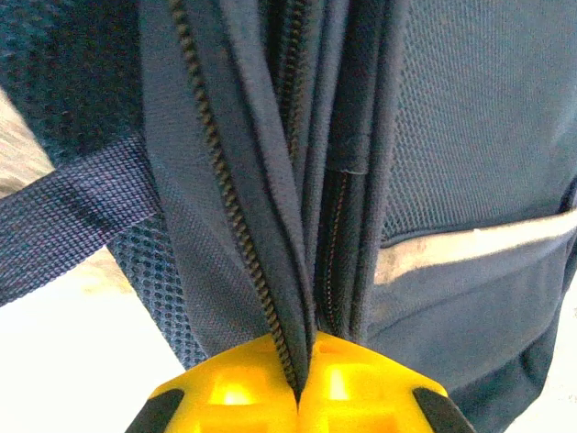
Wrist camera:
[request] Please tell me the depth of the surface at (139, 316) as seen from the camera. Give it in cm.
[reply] That's 13.7 cm.
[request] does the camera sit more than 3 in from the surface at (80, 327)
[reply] Yes.
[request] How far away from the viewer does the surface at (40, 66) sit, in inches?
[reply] Roughly 3.5 in.
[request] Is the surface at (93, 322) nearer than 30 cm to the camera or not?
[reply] Yes.
